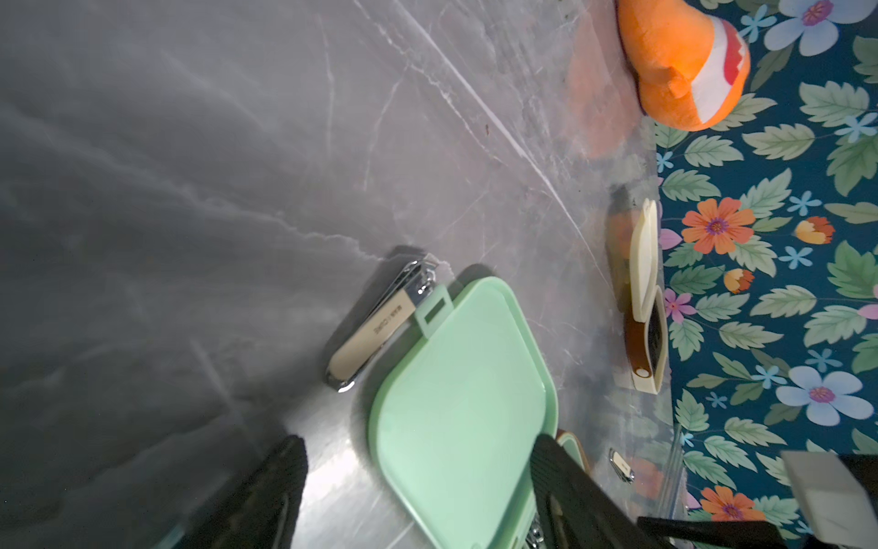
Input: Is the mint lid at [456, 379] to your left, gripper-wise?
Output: Nope.
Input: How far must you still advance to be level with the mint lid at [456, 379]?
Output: 46 mm.
